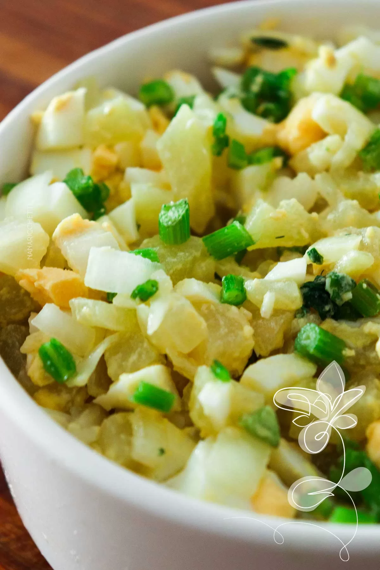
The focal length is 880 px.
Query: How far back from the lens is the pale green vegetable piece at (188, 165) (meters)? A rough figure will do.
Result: 0.21 m
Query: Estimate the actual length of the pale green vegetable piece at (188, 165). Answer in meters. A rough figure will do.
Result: 0.03 m
